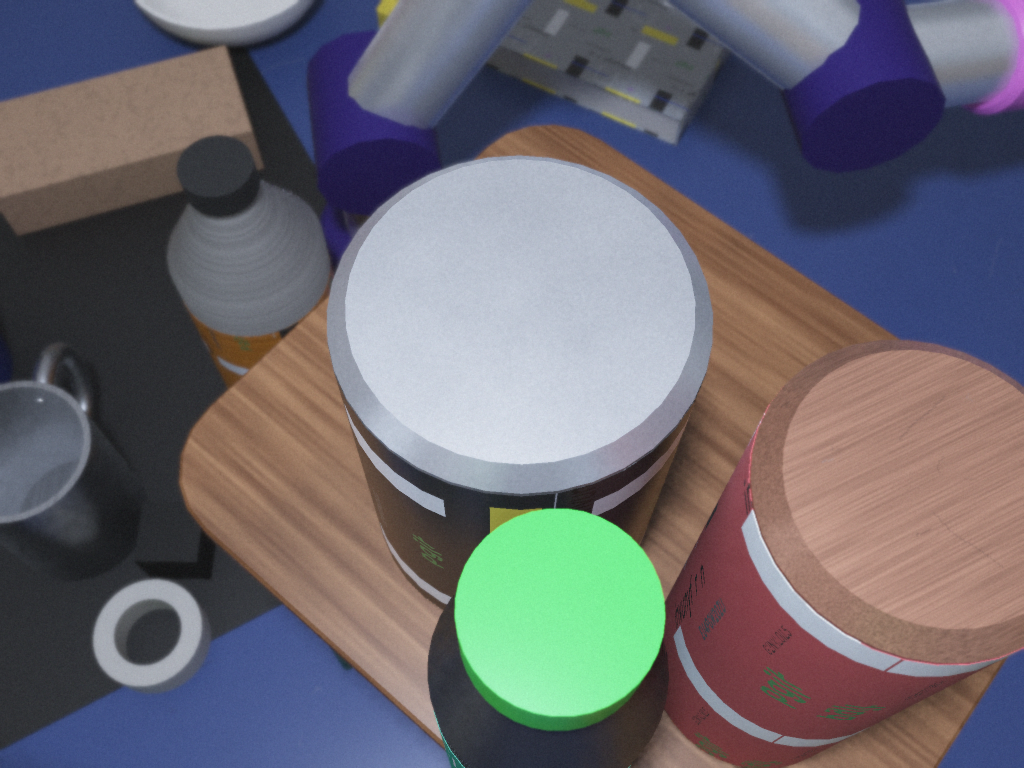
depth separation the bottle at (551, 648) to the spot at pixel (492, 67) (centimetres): 54.8
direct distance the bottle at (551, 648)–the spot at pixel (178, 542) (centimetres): 41.5
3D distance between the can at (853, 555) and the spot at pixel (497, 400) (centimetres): 6.8
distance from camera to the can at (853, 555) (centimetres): 16.1
